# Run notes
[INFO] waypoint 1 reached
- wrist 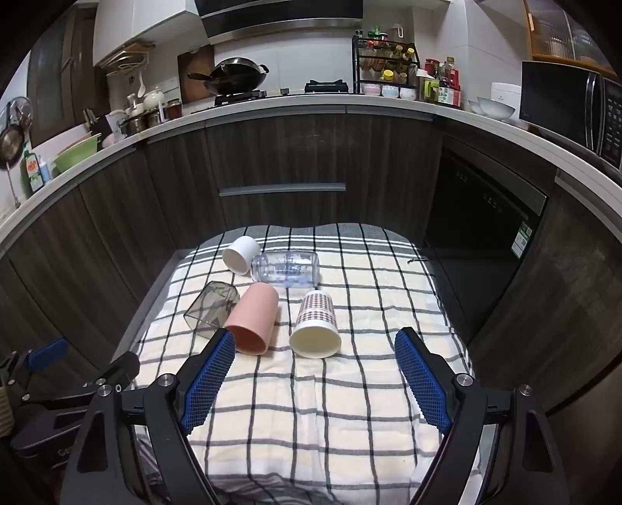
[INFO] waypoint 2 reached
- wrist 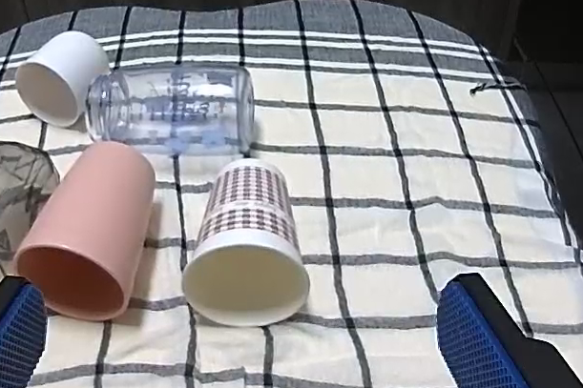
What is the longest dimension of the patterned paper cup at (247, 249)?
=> Best guess, 10.1 cm.
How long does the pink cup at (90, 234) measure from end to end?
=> Somewhere around 12.3 cm.
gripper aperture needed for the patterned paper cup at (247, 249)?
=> Maybe 6.4 cm.
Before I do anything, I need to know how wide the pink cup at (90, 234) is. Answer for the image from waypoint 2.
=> Around 6.8 cm, I'd say.
